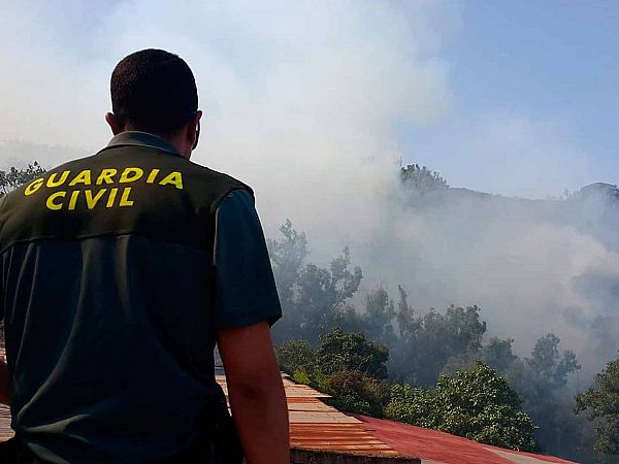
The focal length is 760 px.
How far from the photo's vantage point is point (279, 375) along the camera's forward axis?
1114 mm

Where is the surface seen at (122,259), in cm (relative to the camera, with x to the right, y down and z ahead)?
(-27, 4, 109)

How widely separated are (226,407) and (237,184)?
13.6 inches

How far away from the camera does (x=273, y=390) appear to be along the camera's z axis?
1100 millimetres

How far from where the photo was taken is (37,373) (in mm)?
1148

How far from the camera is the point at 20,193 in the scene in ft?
4.03

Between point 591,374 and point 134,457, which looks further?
point 591,374

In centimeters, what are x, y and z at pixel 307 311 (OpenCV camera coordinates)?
(-7, 375, 3564)

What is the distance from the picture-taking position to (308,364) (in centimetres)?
1894

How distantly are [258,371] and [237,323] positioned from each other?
0.08 meters

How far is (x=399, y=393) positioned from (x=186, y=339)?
60.1 ft

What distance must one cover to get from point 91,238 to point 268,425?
1.23 ft

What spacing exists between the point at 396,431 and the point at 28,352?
12.7 meters

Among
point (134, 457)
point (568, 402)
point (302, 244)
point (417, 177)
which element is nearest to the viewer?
point (134, 457)

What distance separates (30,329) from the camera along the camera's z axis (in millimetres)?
1148

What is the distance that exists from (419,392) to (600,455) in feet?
30.8

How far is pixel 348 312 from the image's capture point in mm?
35622

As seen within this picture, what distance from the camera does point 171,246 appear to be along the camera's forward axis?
42.7 inches

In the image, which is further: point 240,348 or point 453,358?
point 453,358

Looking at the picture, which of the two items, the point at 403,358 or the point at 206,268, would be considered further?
the point at 403,358

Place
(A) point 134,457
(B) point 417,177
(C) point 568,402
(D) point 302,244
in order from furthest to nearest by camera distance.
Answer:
1. (B) point 417,177
2. (D) point 302,244
3. (C) point 568,402
4. (A) point 134,457

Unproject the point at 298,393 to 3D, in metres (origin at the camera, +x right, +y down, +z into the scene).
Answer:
(-0.12, 1.76, 8.29)

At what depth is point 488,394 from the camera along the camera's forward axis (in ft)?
55.8
